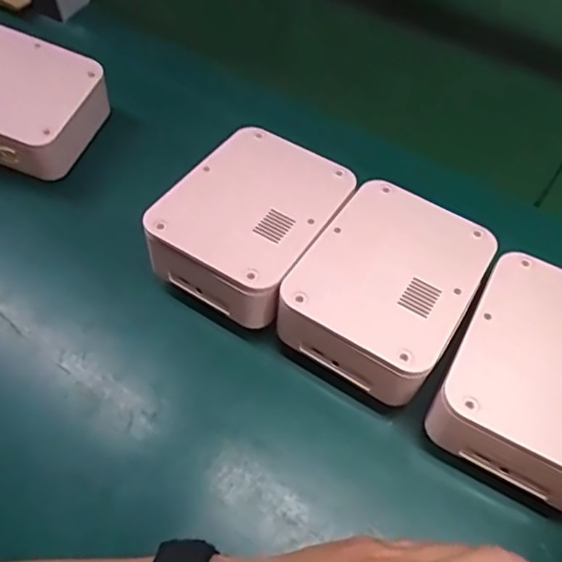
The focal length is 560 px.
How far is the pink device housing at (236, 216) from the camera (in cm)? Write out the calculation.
Opposite edges: (289, 141), (193, 296)
Physical size ≈ 12.3 cm
Apparent size = √((289 - 193)² + (296 - 141)²) = 182 px
Distance = focal length · physical size / apparent size = 560 · 12.3 / 182 = 37.8 cm
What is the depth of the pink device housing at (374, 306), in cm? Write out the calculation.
Opposite edges: (432, 203), (330, 370)
Physical size ≈ 12.4 cm
Apparent size = √((432 - 330)² + (370 - 203)²) = 196 px
Distance = focal length · physical size / apparent size = 560 · 12.4 / 196 = 35.4 cm
